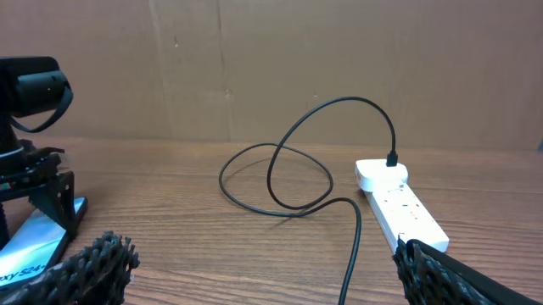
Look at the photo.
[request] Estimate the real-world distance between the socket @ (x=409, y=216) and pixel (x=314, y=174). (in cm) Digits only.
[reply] 18.4
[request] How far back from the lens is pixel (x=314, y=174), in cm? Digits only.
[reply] 50.5
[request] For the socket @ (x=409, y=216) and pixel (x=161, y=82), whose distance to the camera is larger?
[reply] pixel (x=161, y=82)
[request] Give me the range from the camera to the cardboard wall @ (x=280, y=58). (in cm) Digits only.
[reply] 56.1
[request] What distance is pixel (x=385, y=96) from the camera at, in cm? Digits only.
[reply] 56.3
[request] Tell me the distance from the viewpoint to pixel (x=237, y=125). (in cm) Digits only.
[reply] 63.7
